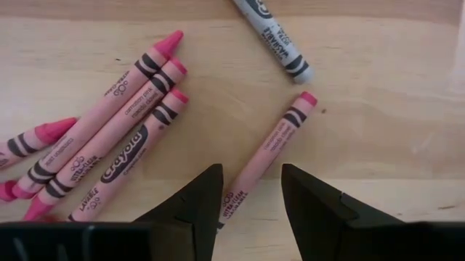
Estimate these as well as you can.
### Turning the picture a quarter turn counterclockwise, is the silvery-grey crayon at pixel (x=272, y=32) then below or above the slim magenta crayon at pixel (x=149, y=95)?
Above.

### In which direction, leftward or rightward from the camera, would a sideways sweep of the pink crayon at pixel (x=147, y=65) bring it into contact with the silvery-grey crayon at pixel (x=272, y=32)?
Rightward.

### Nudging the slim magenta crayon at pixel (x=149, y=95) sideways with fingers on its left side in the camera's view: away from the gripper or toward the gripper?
Toward the gripper.

